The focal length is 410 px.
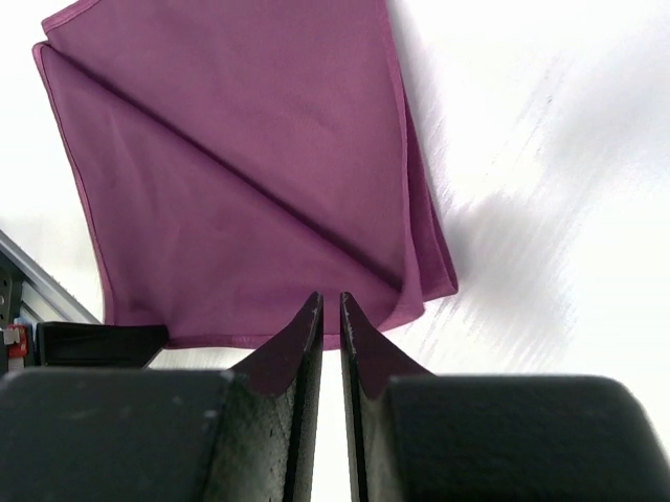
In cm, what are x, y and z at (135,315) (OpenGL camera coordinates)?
(-15.1, -4.9, -30.6)

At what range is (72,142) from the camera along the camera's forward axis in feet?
1.018

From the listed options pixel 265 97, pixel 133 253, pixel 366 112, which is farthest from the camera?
pixel 133 253

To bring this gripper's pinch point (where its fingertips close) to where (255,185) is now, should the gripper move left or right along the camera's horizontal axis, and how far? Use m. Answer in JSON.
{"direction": "left", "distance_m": 0.044}

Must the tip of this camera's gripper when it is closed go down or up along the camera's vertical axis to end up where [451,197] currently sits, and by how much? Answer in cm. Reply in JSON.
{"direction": "up", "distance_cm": 4.2}

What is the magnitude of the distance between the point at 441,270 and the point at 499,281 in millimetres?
26

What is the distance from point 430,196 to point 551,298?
0.226ft

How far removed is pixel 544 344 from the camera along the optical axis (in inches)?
7.10

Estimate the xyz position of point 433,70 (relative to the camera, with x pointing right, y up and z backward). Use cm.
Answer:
(4.3, 8.0, -18.1)

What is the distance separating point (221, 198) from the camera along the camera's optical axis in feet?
0.811

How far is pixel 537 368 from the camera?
0.603ft

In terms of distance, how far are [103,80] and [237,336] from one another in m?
0.199

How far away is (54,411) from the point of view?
31 mm

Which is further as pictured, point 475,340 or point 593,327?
point 475,340

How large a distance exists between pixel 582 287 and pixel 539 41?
0.101 m

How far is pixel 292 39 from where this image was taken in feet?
0.681

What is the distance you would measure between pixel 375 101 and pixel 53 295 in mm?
338

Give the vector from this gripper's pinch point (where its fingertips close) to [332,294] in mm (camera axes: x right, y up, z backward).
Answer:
(1, -6, -72)

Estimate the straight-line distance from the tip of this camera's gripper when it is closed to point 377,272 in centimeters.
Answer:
6.5

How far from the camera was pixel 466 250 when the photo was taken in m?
0.189

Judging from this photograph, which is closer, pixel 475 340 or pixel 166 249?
pixel 475 340

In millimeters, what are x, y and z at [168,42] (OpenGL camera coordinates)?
(-103, 127, -248)

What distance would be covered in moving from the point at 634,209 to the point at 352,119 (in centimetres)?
12.5

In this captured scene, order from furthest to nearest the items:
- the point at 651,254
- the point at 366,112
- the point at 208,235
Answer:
the point at 208,235 > the point at 366,112 > the point at 651,254

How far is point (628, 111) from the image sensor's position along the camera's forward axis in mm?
152

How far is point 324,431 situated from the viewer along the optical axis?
247mm

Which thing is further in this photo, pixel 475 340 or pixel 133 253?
pixel 133 253
